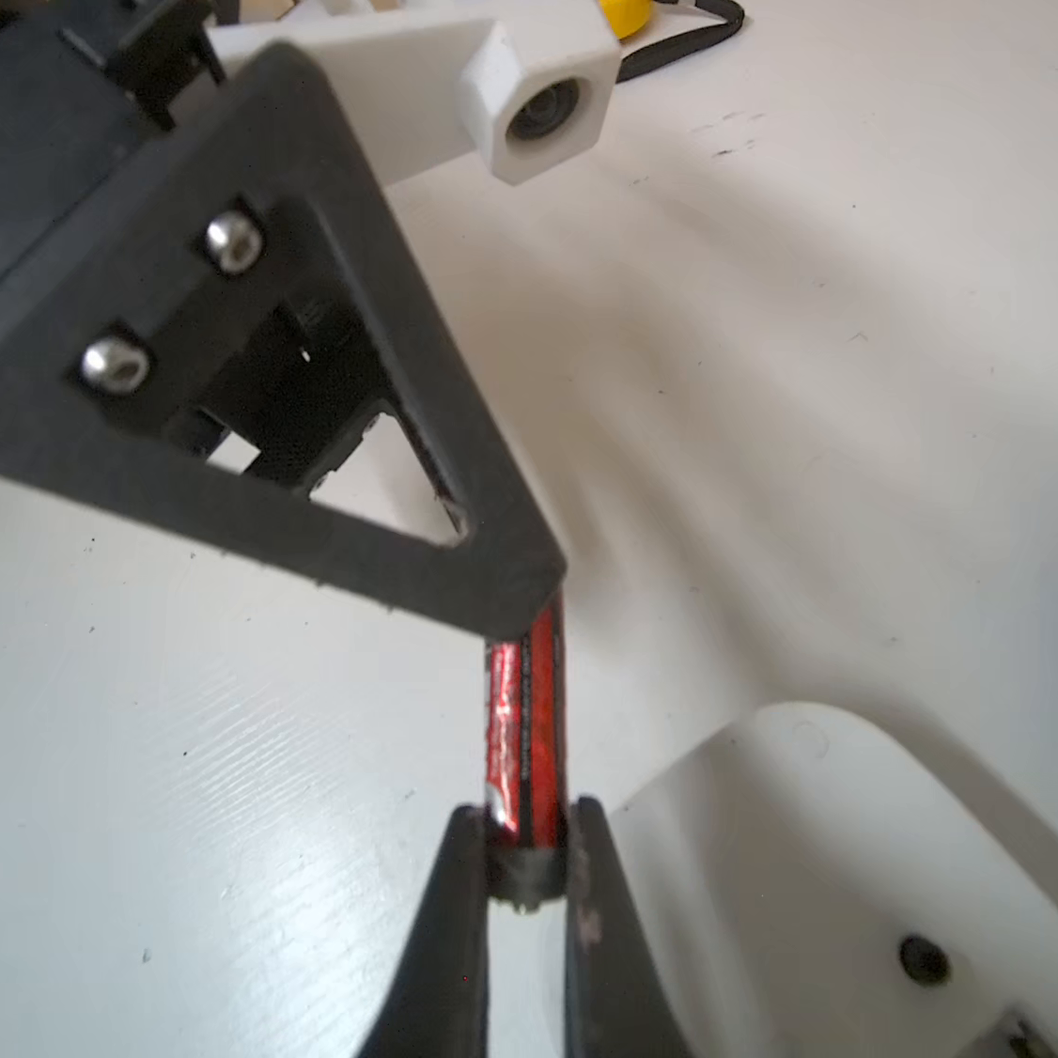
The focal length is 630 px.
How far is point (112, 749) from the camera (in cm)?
21.4
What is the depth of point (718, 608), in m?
0.185
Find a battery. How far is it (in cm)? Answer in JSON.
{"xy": [525, 721], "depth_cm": 9.8}
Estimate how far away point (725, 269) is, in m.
0.259
